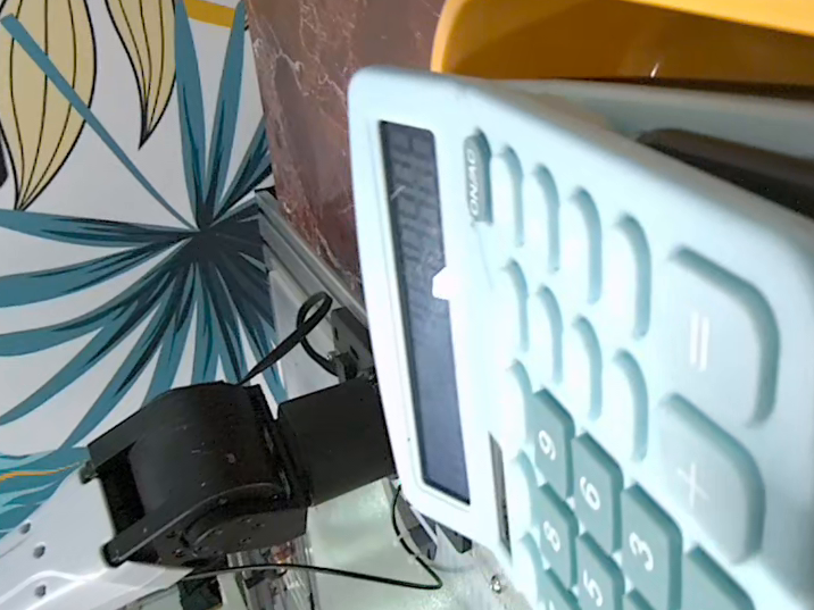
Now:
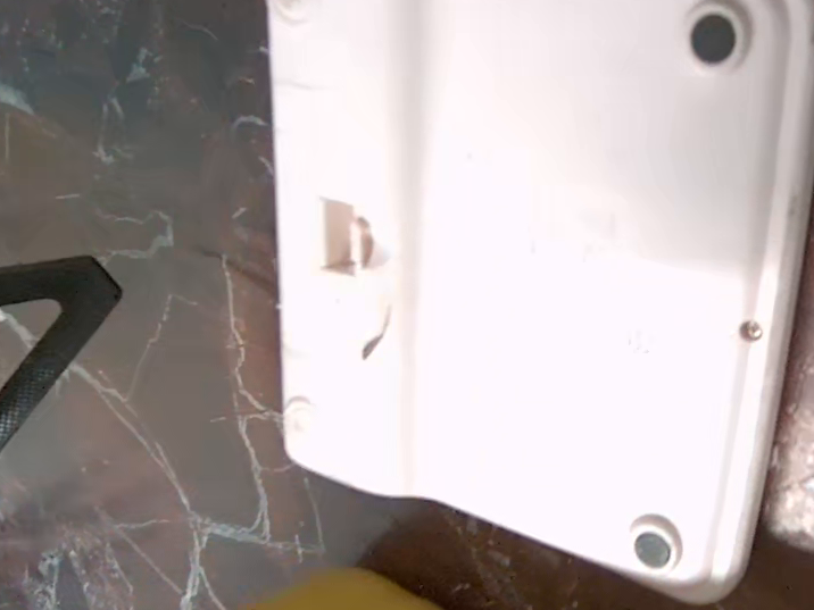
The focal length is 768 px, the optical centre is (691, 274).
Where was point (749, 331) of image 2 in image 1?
out of view
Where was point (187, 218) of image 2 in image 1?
out of view
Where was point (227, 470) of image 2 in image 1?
out of view
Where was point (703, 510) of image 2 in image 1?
out of view
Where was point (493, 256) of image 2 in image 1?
out of view
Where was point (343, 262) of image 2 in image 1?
out of view
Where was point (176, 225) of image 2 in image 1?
out of view
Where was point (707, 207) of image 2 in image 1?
out of view
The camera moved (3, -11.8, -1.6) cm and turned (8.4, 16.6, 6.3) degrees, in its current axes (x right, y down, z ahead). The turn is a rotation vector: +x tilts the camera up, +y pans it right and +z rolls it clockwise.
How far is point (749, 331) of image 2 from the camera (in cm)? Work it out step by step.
Same point in image 1: out of view, so can't triangulate
Depth by eye ≈ 13.9 cm
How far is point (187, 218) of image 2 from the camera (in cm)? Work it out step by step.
Same point in image 1: out of view, so can't triangulate
Depth by eye ≈ 25.3 cm
